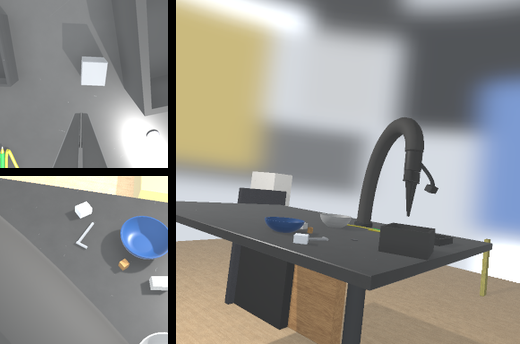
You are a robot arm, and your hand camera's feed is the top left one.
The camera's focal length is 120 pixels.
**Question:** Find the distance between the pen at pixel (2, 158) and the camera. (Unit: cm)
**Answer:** 26.4 cm from the camera.

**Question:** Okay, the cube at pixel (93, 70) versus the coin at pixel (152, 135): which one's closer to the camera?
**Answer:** That's the cube.

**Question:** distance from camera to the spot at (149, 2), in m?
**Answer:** Maybe 0.161 m.

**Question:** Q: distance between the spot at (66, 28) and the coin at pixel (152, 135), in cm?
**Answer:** I get 25.4 cm.

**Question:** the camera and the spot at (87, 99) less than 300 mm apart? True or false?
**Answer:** True

